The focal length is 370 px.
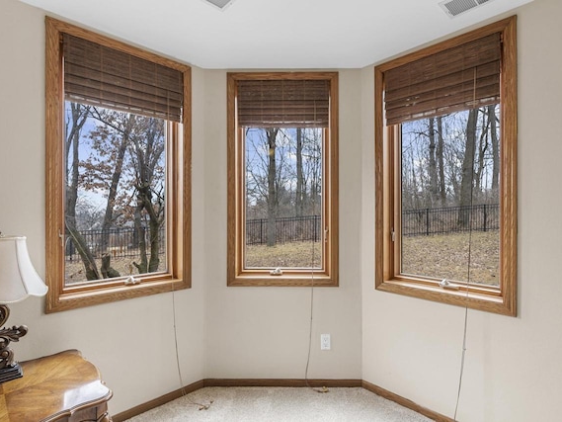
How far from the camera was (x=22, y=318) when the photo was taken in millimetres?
2022

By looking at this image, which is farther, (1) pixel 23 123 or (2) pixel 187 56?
(2) pixel 187 56

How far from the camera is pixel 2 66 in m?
1.97

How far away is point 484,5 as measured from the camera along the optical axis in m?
2.00

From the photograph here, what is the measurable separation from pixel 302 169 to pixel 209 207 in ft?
2.60

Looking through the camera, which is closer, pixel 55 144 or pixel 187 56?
pixel 55 144

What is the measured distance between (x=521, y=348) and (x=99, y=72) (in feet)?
9.74

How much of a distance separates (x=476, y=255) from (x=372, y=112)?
1251 millimetres

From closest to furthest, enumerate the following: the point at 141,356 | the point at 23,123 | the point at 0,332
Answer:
the point at 0,332, the point at 23,123, the point at 141,356

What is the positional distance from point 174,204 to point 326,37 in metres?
1.59

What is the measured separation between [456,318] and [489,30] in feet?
5.70

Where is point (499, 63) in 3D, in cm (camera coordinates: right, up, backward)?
(126, 85, -214)

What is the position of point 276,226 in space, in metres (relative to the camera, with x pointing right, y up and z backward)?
(-0.04, -0.13, -3.01)

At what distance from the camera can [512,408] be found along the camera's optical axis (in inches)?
81.0

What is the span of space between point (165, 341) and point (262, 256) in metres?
0.94

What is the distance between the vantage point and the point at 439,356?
7.86ft

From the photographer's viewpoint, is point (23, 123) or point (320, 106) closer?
point (23, 123)

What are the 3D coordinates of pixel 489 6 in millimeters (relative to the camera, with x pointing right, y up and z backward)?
(1135, 1113, -2014)

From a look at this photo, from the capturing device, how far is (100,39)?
93.0 inches

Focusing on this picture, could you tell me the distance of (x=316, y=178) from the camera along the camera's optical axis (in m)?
2.99

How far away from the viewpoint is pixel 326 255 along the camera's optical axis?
296cm

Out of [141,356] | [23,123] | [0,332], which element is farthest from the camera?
[141,356]

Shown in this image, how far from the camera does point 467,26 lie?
2.25 m
